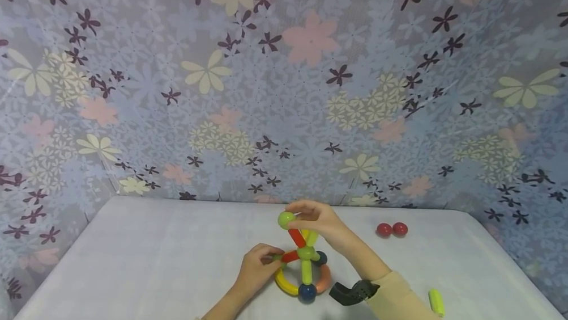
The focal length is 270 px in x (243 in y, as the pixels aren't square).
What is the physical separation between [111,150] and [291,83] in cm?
47.0

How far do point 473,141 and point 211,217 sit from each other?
666mm

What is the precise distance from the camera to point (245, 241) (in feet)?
2.17

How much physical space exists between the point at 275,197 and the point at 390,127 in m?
0.35

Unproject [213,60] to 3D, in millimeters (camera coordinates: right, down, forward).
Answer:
(-127, -198, 482)

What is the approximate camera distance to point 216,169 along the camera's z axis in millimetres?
675

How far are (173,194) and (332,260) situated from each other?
465 mm

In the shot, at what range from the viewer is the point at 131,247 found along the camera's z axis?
2.006 ft

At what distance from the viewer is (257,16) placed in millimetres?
424

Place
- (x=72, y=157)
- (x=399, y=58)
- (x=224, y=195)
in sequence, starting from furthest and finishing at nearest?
(x=224, y=195)
(x=72, y=157)
(x=399, y=58)

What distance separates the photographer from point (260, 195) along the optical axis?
2.496ft

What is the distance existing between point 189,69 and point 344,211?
565mm

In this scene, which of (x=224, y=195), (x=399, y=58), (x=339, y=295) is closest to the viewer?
(x=339, y=295)

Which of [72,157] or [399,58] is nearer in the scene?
[399,58]

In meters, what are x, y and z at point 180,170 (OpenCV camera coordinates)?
(-0.265, 0.030, 0.680)

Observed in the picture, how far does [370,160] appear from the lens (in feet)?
2.19

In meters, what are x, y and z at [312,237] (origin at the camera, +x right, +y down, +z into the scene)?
(0.052, 0.160, 0.522)

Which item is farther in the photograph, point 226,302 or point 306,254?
point 306,254

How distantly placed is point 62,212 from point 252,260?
429 mm

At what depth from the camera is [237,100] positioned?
1.763 ft

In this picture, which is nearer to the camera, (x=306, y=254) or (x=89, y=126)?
(x=306, y=254)

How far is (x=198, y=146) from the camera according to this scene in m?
0.62

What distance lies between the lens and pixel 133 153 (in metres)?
0.64
